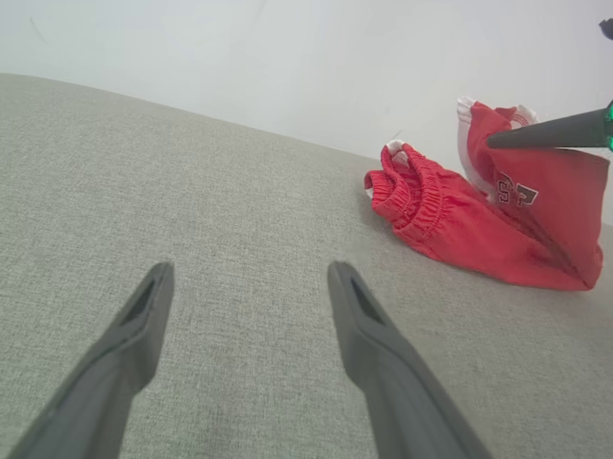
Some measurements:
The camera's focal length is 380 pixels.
Given the surface at (496,26) and the surface at (49,158), return the one closer to the camera.
[a] the surface at (496,26)
[b] the surface at (49,158)
b
In three-dimensional space, how far apart are the surface at (496,26) and the surface at (230,329)?
[a] 638 mm
[b] 1171 mm
[c] 348 mm
[d] 2149 mm
a
Could you tell me how far apart the surface at (213,424) and the surface at (560,252) really are?
[a] 81 mm
[b] 154 mm
[c] 559 mm
[d] 294 mm
d
Which is closer: the surface at (560,252), the surface at (213,424)?
[a] the surface at (213,424)
[b] the surface at (560,252)
a
